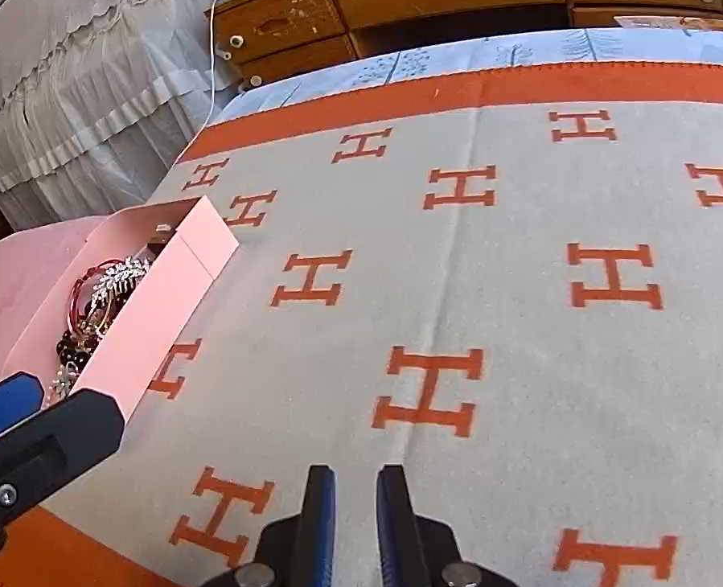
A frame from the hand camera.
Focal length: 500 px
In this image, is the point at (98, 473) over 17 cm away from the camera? yep
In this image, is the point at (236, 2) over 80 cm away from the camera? yep
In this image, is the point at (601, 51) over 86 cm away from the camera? nope
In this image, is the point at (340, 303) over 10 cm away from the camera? yep
